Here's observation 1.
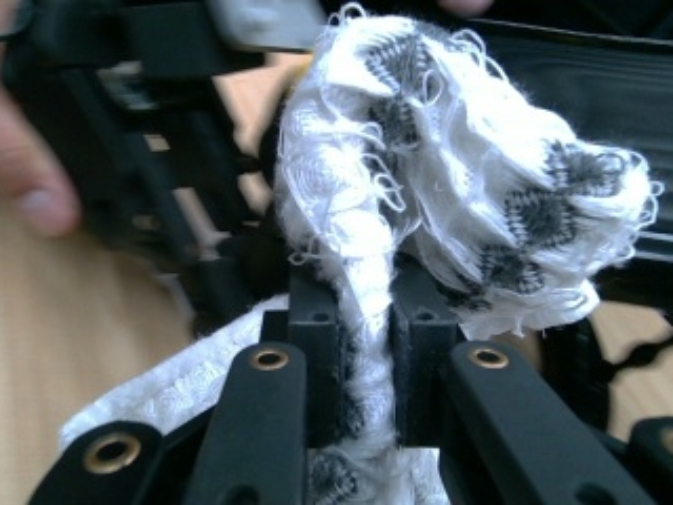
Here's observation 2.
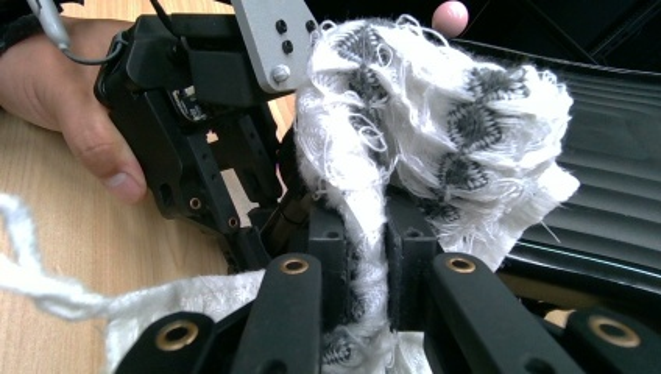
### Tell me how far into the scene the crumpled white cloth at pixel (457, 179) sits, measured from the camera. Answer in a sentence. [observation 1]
The distance between the camera and the crumpled white cloth at pixel (457, 179) comes out to 88 mm.

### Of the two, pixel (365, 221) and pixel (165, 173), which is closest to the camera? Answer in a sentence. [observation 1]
Of pixel (365, 221) and pixel (165, 173), the camera is closer to pixel (365, 221).

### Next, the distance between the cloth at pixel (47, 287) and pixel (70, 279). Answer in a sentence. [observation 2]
The real-world distance between the cloth at pixel (47, 287) and pixel (70, 279) is approximately 9 mm.

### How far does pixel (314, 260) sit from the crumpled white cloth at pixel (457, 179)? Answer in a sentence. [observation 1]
The Euclidean distance from the crumpled white cloth at pixel (457, 179) to pixel (314, 260) measures 31 mm.

